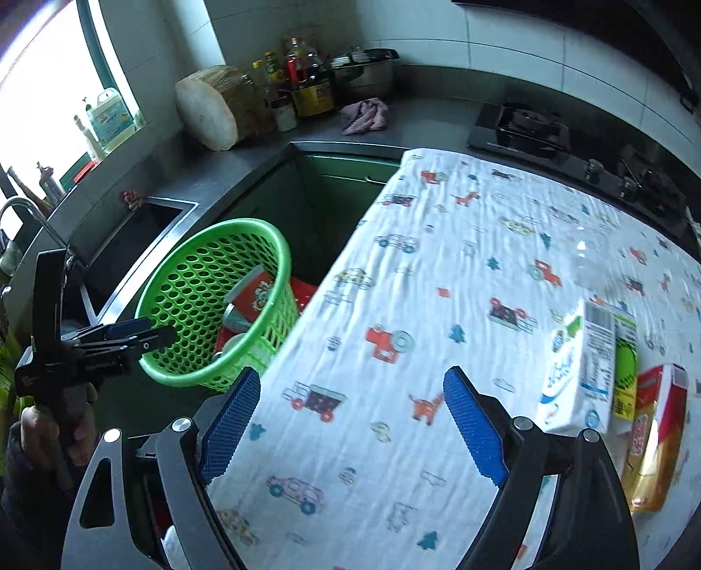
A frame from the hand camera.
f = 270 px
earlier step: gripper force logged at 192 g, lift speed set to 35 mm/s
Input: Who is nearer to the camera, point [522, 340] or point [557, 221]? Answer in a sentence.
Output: Comparing how far point [522, 340] and point [557, 221] are from the camera, the nearer is point [522, 340].
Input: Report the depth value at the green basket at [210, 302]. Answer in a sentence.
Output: The camera sees the green basket at [210, 302] at a depth of 47.0 centimeters.
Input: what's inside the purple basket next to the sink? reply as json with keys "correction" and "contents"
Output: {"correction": "the basket by the sink is green, not purple", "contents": "some red and whitish items, possibly packaging"}
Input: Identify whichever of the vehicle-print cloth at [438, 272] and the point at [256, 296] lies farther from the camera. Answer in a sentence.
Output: Comparing the vehicle-print cloth at [438, 272] with the point at [256, 296], the object at greater depth is the point at [256, 296].
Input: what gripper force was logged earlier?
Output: 192 g
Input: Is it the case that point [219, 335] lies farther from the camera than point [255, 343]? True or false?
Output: True.
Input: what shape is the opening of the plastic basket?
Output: it's round.
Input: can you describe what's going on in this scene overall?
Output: this is a kitchen with a dark countertop running around a corner, with a sink by the window and a gas stove on the other side. a surface covered in a printed white cloth fills the middle, with a few packaged items at its right side. gripper jaws show at the bottom, and a hand on the left holds another black gripper device near a plastic basket.
